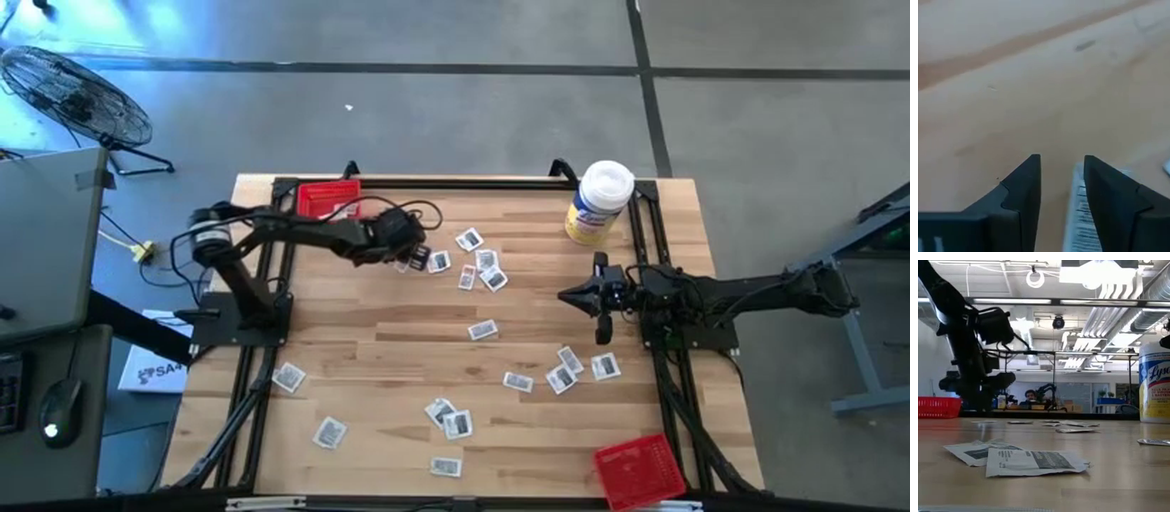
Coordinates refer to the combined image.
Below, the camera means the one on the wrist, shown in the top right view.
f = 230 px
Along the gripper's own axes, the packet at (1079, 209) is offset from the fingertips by 0.009 metres right, 0.027 metres down and 0.003 metres forward.
